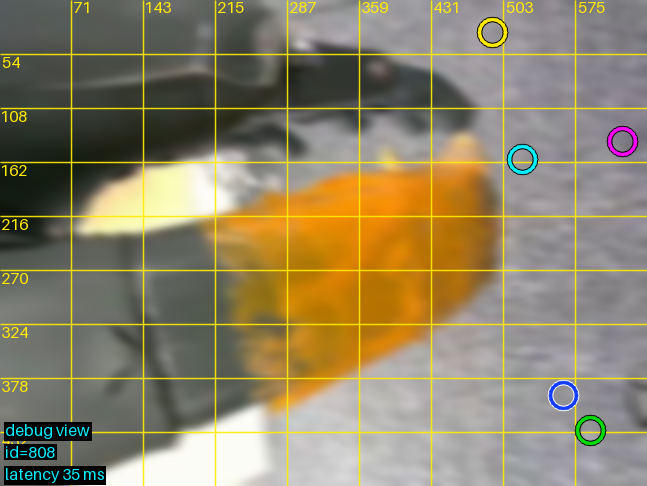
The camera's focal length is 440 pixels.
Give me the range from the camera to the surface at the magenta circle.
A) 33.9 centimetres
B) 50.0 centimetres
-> B
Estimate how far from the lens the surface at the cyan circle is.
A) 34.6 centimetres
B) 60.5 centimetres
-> B
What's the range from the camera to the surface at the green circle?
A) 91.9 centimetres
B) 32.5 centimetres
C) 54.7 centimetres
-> C
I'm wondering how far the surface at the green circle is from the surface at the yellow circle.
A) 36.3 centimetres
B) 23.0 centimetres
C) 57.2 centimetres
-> C
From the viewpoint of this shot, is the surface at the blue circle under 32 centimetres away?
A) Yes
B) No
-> B
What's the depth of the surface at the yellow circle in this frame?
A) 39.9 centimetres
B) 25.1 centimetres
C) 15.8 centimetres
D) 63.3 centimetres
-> D
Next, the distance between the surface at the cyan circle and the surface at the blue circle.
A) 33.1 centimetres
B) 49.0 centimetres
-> A
